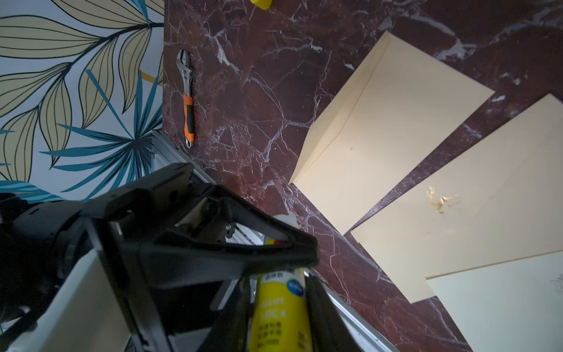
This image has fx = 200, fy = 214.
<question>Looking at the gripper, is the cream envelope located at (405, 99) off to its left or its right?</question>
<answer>Right.</answer>
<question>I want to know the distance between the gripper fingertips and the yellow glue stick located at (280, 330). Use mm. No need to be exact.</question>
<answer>27 mm.</answer>
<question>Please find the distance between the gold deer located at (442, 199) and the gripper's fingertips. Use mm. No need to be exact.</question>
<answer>218 mm.</answer>
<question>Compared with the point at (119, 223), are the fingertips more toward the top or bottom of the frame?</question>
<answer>Bottom.</answer>
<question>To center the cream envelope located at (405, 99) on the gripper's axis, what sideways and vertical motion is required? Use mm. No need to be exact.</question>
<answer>Right by 140 mm, up by 58 mm.</answer>
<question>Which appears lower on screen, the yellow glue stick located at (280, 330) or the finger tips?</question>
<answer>The yellow glue stick located at (280, 330).</answer>
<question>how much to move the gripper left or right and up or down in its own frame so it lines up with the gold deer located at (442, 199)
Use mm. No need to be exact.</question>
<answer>Right by 180 mm, down by 33 mm.</answer>
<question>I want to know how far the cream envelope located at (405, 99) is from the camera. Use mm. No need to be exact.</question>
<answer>218 mm.</answer>
